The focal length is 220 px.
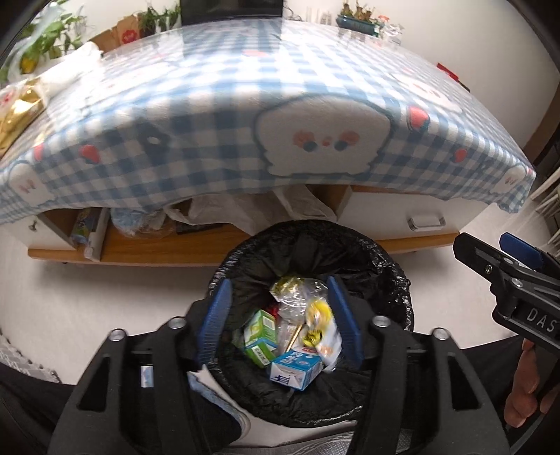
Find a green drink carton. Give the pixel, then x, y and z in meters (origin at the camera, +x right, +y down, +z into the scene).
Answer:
(260,333), at (-0.032, 0.187, 0.358)

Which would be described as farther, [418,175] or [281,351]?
[281,351]

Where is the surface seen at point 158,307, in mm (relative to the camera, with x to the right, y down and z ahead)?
(-305, 197, 463)

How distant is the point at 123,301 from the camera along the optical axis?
1.492 feet

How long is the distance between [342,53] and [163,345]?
313 millimetres

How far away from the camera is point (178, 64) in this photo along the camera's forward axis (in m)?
0.145

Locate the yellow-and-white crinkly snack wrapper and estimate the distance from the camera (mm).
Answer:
(320, 327), 373 mm

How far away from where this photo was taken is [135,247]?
0.365m

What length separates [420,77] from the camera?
20.1cm

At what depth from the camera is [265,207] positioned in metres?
0.324

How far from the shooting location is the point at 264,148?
15.1cm

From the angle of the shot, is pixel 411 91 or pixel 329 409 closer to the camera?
pixel 411 91

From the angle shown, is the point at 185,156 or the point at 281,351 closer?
the point at 185,156

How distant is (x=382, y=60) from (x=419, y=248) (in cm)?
39.3

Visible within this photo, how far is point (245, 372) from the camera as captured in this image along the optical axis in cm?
24.3

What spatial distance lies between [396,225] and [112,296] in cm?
72.4

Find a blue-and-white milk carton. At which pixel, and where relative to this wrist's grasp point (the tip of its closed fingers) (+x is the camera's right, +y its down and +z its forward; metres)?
[296,369], offset (0.029, 0.189, 0.162)

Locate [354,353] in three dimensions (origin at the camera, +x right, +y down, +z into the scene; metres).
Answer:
(0.029, 0.047, 0.069)

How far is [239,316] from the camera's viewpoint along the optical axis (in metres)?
0.320

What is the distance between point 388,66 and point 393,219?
0.820 feet

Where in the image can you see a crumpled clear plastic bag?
(297, 297)

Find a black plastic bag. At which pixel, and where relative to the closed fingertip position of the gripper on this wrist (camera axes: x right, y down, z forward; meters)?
(396, 280), offset (0.168, 0.037, 0.137)
